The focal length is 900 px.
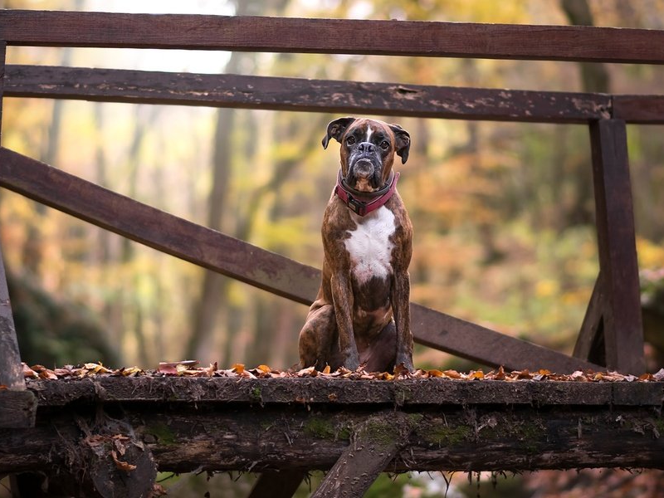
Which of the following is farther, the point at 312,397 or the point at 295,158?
the point at 295,158

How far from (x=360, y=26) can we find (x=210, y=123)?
93.8ft

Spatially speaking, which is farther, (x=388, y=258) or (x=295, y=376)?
(x=388, y=258)

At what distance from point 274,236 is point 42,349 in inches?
345

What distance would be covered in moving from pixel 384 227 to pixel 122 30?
180 centimetres

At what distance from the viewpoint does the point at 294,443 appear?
169 inches

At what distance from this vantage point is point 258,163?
24671mm

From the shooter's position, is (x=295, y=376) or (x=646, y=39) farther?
(x=646, y=39)

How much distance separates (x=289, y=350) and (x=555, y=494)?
16440 millimetres

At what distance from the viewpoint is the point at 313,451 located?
431 cm

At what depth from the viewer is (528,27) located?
203 inches

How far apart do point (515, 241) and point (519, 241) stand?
0.32 feet

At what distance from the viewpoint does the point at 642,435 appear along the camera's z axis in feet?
15.7

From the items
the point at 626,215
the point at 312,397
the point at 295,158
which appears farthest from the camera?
the point at 295,158

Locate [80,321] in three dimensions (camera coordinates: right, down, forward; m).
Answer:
(-3.65, 1.06, 13.00)

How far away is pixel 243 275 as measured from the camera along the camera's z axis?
603 centimetres

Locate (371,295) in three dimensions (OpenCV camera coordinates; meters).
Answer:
(0.23, 0.27, 5.25)

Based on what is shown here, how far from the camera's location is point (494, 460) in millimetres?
4617

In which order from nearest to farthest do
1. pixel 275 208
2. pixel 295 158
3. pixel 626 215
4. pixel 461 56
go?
pixel 461 56, pixel 626 215, pixel 295 158, pixel 275 208

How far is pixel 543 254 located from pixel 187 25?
1600 cm

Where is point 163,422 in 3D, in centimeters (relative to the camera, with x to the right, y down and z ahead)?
(-77, 79, 409)

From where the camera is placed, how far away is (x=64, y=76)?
586 centimetres

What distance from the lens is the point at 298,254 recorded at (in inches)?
962
